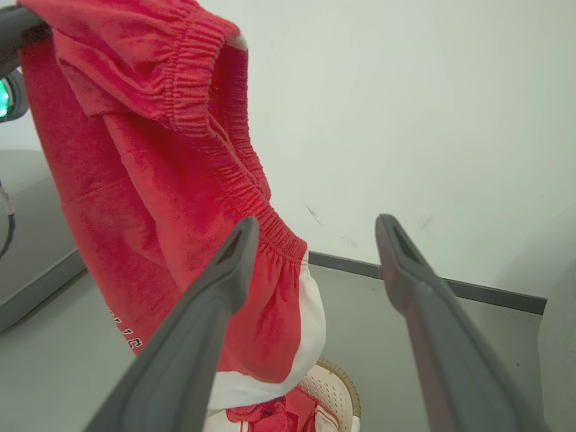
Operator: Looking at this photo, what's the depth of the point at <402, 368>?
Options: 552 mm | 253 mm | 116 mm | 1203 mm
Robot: 552 mm
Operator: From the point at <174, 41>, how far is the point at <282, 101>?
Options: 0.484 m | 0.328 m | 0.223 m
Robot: 0.484 m
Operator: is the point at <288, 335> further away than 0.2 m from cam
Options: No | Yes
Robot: No
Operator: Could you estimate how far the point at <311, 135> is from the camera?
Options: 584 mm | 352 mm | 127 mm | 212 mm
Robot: 584 mm
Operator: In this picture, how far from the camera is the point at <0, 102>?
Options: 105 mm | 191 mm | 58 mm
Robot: 191 mm
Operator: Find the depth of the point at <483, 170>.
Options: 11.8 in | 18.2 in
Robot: 18.2 in
